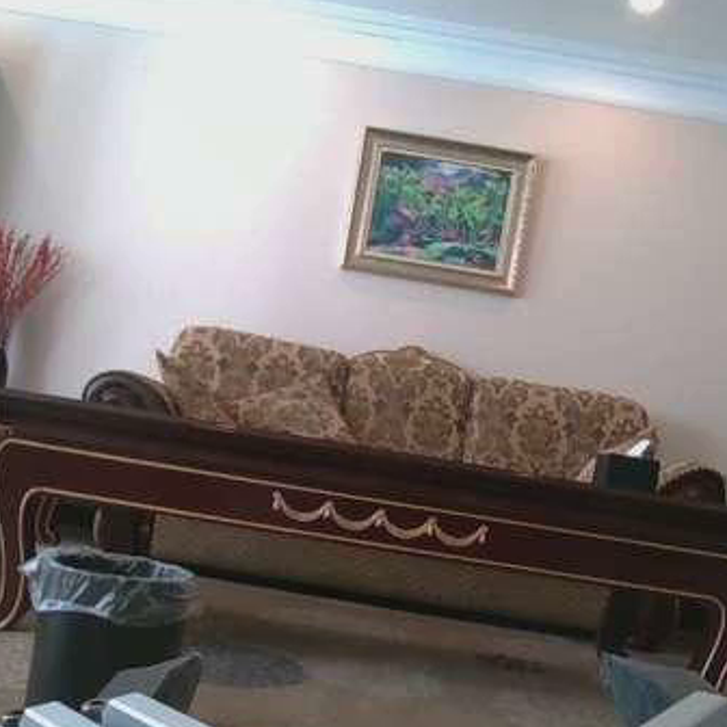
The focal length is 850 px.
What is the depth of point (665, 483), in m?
2.85
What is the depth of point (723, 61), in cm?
374.1
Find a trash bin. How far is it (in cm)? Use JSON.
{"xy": [109, 611], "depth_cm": 113.4}
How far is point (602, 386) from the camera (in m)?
3.85
